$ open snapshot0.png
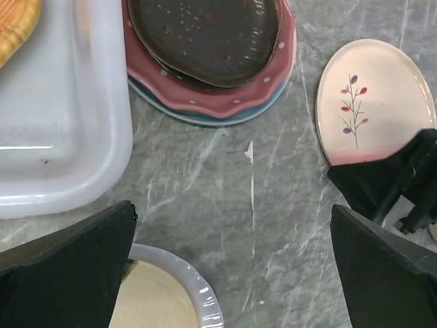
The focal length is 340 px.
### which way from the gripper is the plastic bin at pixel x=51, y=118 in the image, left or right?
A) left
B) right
A

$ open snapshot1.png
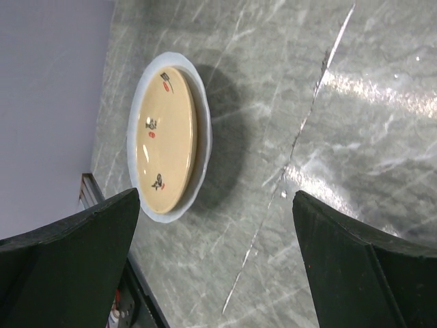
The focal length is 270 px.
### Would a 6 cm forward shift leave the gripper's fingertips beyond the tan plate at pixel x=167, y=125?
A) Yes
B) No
B

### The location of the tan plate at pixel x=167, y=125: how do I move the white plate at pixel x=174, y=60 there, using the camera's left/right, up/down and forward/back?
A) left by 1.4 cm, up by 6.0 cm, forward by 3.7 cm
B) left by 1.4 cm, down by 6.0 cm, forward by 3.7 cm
B

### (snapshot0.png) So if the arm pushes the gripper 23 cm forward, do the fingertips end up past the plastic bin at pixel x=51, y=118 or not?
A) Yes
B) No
A

